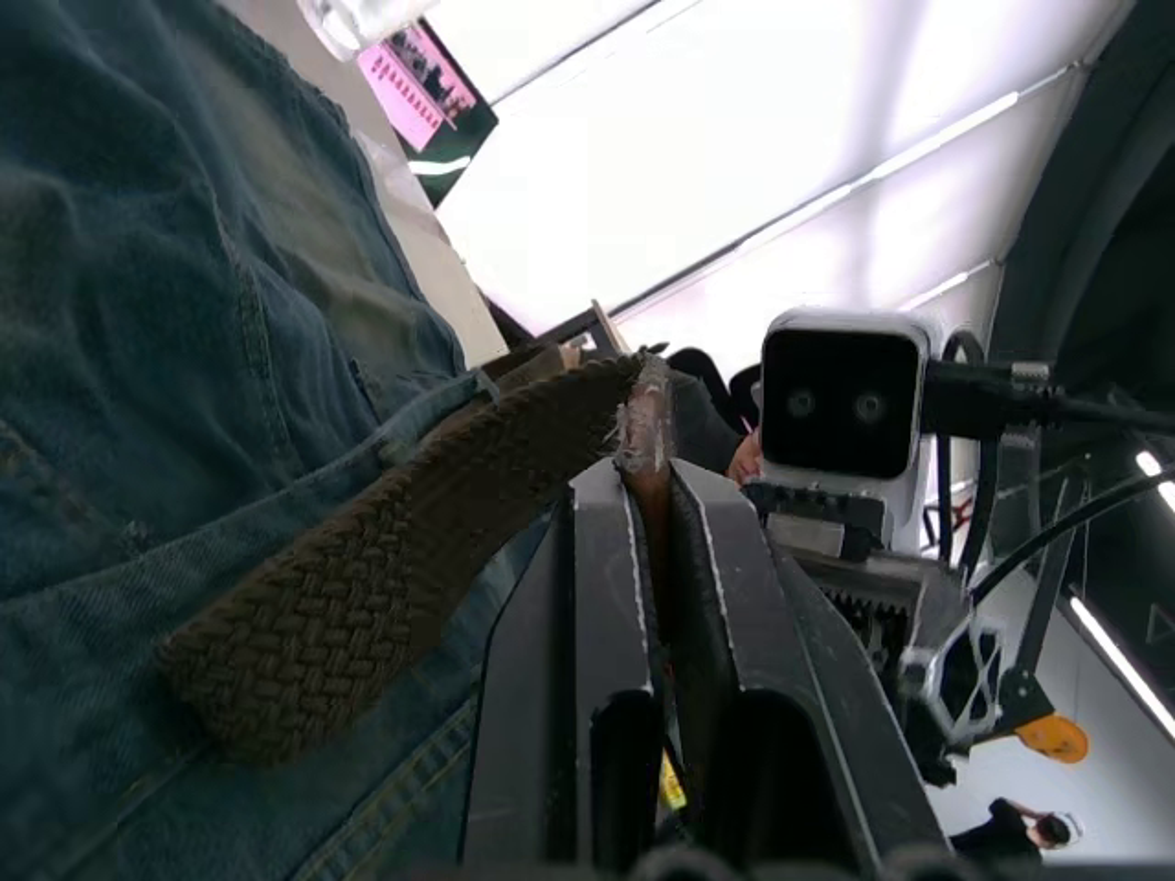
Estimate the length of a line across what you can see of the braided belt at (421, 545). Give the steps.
Actual span ≈ 3.3 cm
Edge pixels: (373, 483), (462, 597)
Apparent span = √((462 − 373)² + (597 − 483)²) = 145 px
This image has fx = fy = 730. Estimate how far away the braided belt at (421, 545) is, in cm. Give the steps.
Distance from the camera = focal length × actual span / apparent span = 730 × 3.3 / 145 = 16.6 cm
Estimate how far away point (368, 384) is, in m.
0.332
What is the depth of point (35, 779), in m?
0.120
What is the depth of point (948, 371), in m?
0.194
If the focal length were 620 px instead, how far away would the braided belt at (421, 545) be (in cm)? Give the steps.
Distance from the camera = focal length × actual span / apparent span = 620 × 3.3 / 145 = 14.1 cm
